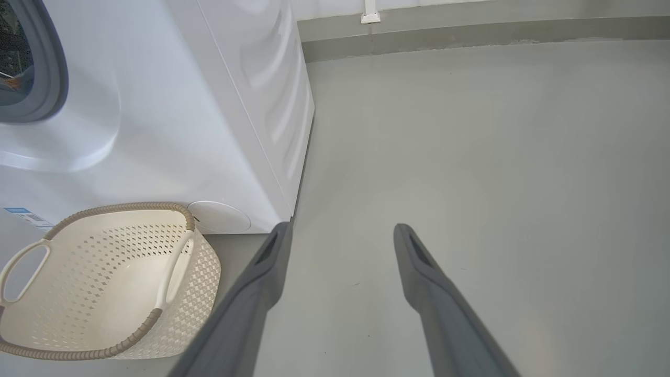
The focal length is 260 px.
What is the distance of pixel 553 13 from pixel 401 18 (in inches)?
18.38

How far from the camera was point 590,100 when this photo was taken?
581 millimetres

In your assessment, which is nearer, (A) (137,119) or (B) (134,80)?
(B) (134,80)

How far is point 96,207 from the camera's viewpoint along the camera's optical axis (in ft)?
1.36

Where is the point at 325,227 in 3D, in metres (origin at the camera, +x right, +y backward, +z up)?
(-0.016, -0.463, -0.072)

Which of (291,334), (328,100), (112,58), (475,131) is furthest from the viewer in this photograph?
(328,100)

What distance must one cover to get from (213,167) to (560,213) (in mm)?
538

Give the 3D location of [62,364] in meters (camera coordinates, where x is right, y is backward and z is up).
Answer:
(-0.431, -0.375, -0.279)

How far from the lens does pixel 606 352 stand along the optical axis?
0.29m

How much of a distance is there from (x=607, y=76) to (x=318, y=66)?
810mm

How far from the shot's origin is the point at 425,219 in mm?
445

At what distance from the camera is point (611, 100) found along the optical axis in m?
0.57

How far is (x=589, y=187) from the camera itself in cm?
44.0

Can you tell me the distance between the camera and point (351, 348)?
338mm

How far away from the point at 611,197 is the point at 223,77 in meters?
0.62

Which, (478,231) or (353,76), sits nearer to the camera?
(478,231)

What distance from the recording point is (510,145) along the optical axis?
52.7 centimetres

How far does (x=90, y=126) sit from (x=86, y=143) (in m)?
0.04

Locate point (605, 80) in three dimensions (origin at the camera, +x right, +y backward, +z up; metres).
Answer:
(0.692, -0.623, 0.274)

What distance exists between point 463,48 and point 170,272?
97.2cm

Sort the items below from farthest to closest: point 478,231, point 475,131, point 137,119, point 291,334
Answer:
point 475,131
point 478,231
point 291,334
point 137,119

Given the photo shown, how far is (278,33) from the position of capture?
41.5 cm

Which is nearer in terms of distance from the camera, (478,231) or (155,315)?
(155,315)
